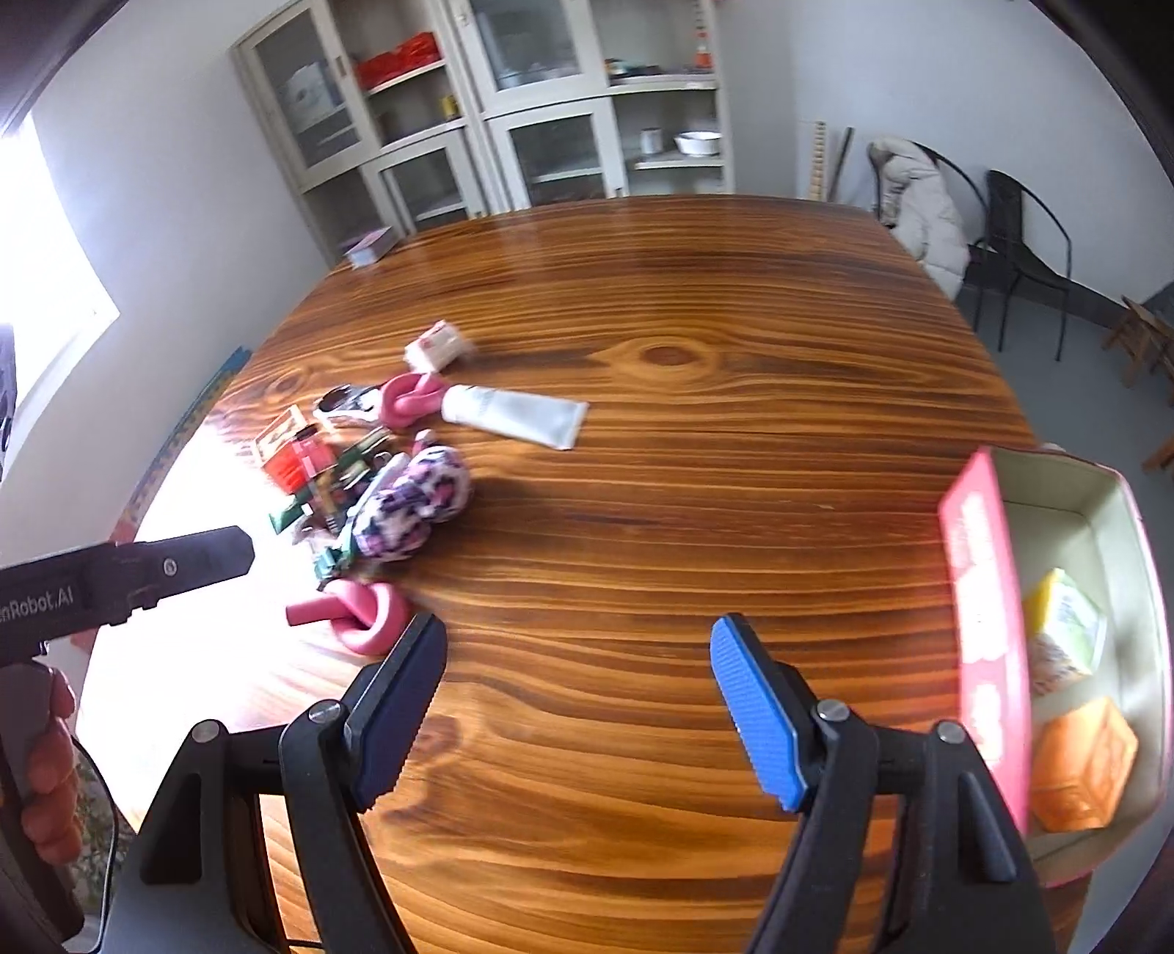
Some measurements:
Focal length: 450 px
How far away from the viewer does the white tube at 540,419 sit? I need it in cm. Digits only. 31.4
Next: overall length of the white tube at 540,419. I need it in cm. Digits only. 10.3
